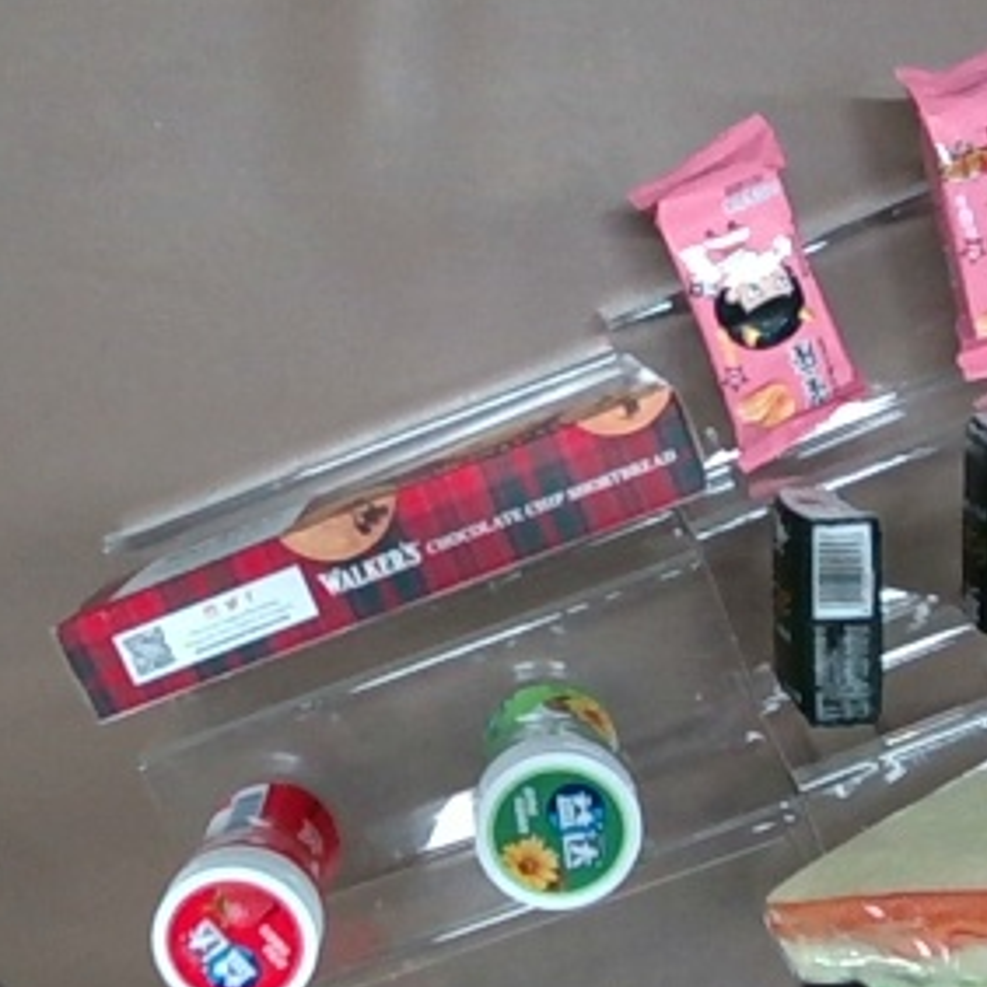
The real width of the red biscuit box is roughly 1.7 inches.
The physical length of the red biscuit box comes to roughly 9.3 inches.
